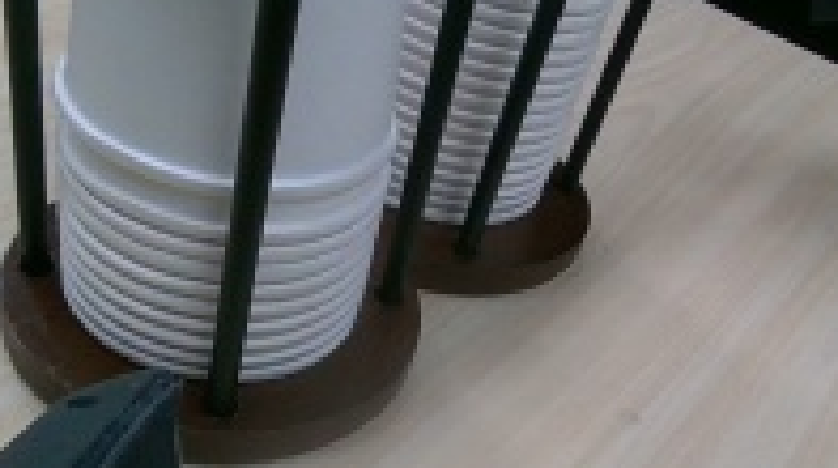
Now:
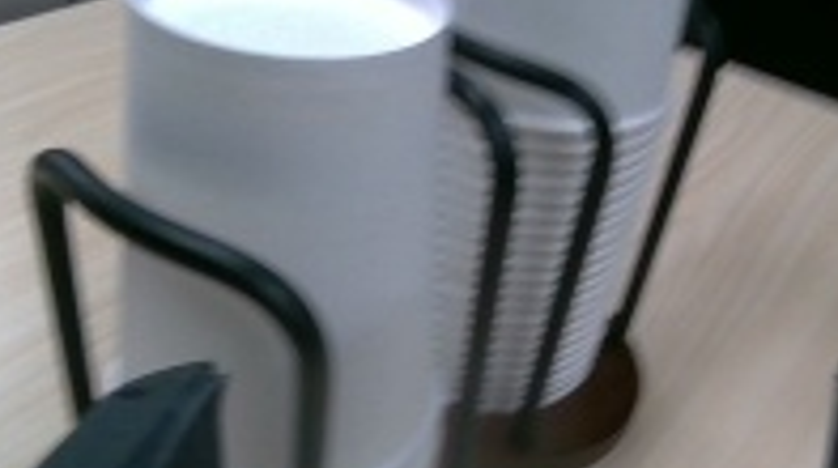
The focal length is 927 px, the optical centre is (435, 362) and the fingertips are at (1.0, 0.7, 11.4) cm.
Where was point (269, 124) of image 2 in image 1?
out of view
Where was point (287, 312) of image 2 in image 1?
out of view
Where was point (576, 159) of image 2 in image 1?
out of view
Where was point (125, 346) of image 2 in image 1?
[73, 38]
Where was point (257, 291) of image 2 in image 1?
out of view
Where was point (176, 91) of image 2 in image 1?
out of view
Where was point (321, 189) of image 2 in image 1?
out of view
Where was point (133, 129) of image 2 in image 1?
out of view
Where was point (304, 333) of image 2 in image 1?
out of view
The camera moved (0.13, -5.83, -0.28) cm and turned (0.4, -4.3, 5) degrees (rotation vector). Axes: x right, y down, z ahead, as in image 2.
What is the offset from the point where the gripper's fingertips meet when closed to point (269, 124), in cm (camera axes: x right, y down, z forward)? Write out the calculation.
Same point in image 1: out of view, so can't triangulate
Estimated depth ≈ 14.3 cm
Right of the camera = (x - centre x) · depth / focal length = (269 - 435) · 14.3 / 927 = -2.6 cm
Down from the camera = (y - centre y) · depth / focal length = (124 - 362) · 14.3 / 927 = -3.7 cm
Offset = (right, down, depth) - fingertips = (-2.6, -3.7, 14.3) - (1.0, 0.7, 11.4) = (-3.6, -4.4, 2.9) cm
Would the fingertips close on that exact spot? no
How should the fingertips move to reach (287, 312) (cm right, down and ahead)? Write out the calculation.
Same point in image 1: out of view, so can't triangulate
Estimated depth ≈ 14.0 cm
Right of the camera = (x - centre x) · depth / focal length = (287 - 435) · 14.0 / 927 = -2.2 cm
Down from the camera = (y - centre y) · depth / focal length = (312 - 362) · 14.0 / 927 = -0.8 cm
Offset = (right, down, depth) - fingertips = (-2.2, -0.8, 14.0) - (1.0, 0.7, 11.4) = (-3.2, -1.5, 2.6) cm
Would the fingertips close on that exact spot? no
